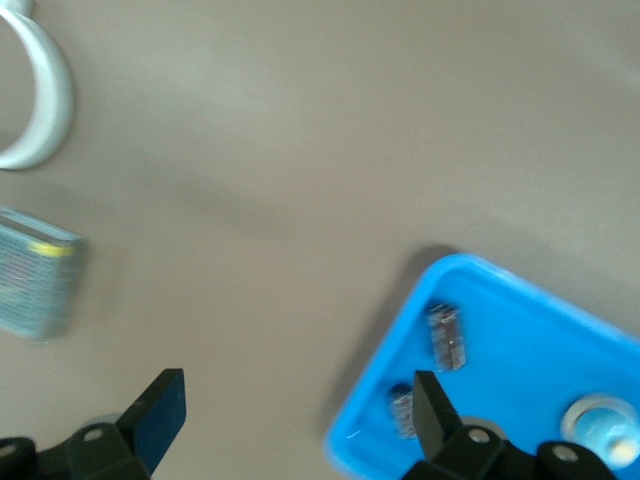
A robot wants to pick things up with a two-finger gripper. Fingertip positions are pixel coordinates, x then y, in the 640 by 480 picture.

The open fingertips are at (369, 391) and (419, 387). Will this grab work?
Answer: No

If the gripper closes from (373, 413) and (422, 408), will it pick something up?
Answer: Yes

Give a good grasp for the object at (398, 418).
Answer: [[381, 415], [417, 413]]

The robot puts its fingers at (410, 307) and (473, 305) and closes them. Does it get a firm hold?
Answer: No

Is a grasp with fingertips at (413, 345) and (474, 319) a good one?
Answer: Yes

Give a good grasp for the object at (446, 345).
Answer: [[421, 339], [469, 332]]

